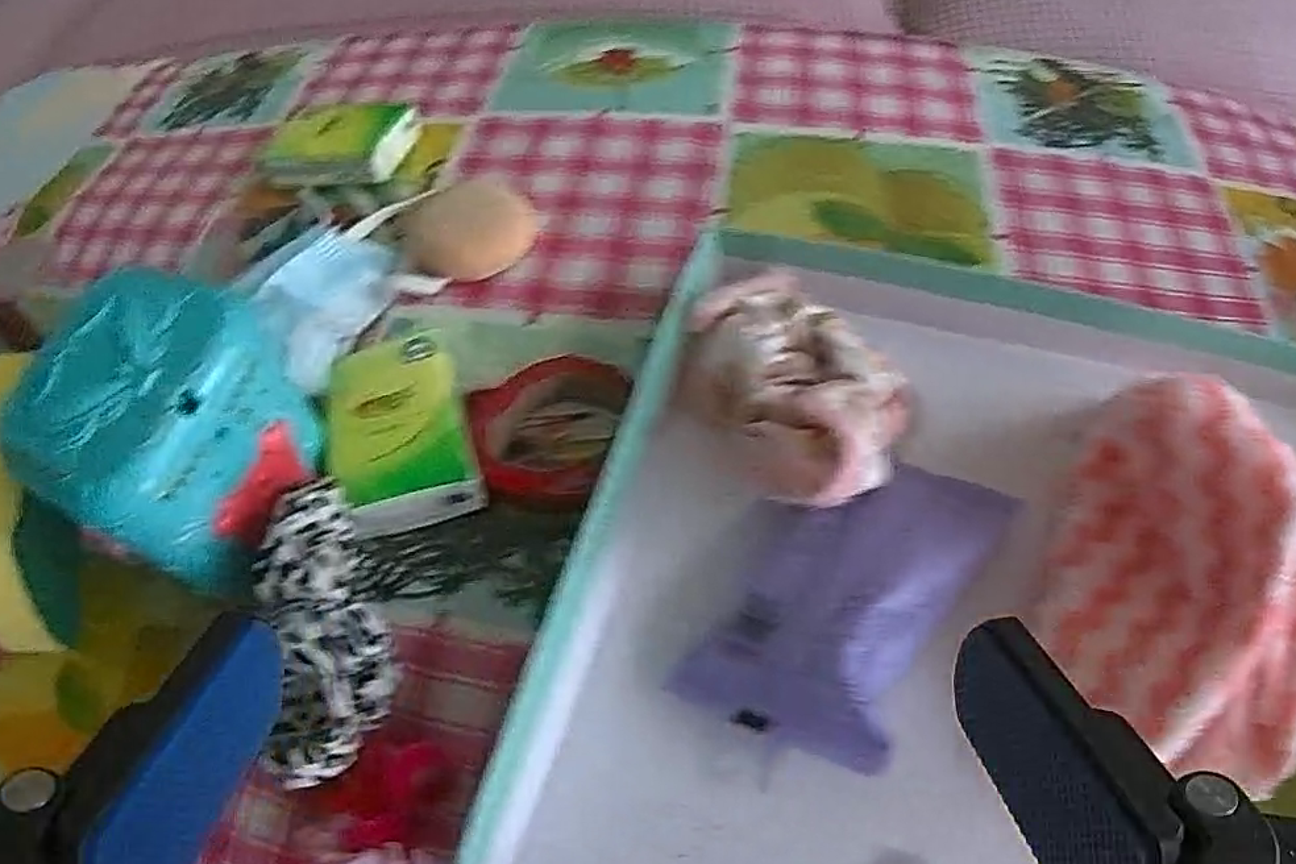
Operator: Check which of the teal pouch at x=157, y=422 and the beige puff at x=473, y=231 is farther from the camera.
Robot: the beige puff
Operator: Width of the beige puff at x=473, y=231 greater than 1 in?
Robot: yep
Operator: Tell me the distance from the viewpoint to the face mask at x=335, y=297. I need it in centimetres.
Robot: 30.2 cm
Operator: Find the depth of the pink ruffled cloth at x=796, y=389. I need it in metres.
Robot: 0.228 m
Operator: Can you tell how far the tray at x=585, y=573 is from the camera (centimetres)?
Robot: 21.9 cm
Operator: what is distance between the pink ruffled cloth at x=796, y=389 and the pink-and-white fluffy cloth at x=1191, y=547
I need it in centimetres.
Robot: 12.2 cm
